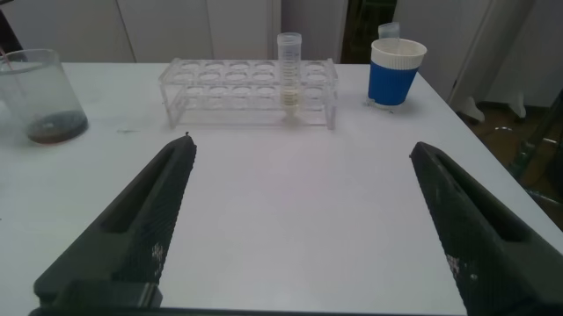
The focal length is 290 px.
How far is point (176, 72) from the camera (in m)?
0.404
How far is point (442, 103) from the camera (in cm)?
47.2
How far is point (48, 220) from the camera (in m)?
0.289
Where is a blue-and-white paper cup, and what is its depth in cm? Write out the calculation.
Pixel: (409, 51)
Endpoints: (395, 106), (399, 38)
Span in pixels = sqrt((399 - 395)^2 + (106 - 38)^2) = 68 px
Actual span: about 10.2 cm
Depth = focal length * actual span / span in pixels = 290 * 10.2 / 68 = 43.5 cm
